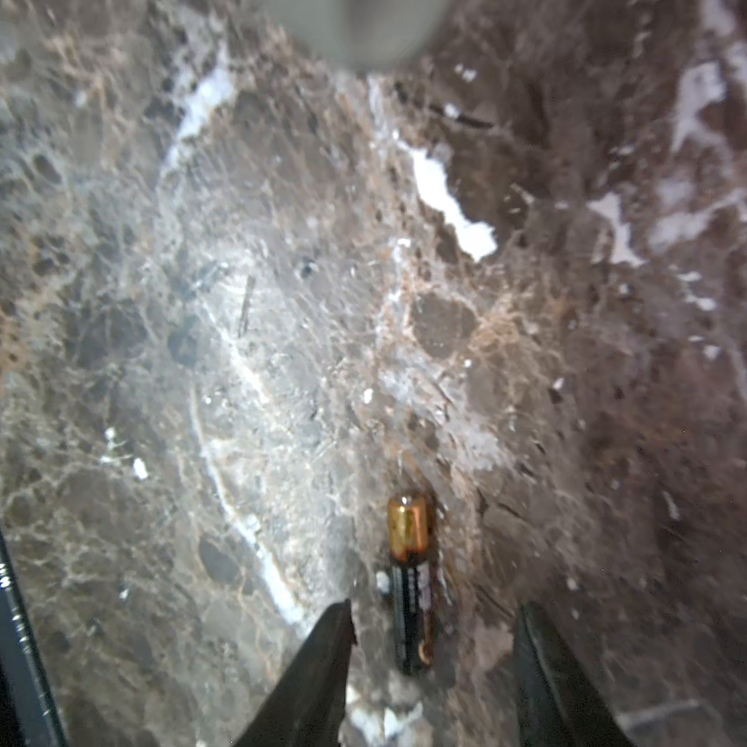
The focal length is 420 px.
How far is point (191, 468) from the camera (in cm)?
11.4
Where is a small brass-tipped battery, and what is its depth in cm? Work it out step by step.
Position in the image: (407, 507)
Endpoints: (408, 493), (414, 672)
Apparent size = √((414 − 408)² + (672 − 493)²) = 179 px
True size ≈ 4.6 cm
Distance from the camera = focal length × true size ÷ apparent size = 420 × 4.6 ÷ 179 = 10.8 cm
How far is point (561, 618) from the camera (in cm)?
11.9
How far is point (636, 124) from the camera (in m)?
0.108
